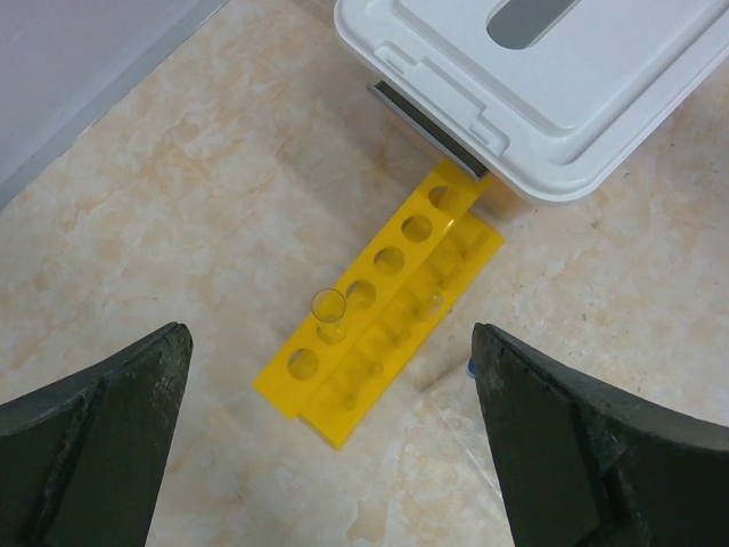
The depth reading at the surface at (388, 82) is 33.1 centimetres.
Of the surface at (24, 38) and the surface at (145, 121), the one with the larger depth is the surface at (145, 121).
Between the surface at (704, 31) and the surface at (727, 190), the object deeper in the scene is the surface at (727, 190).
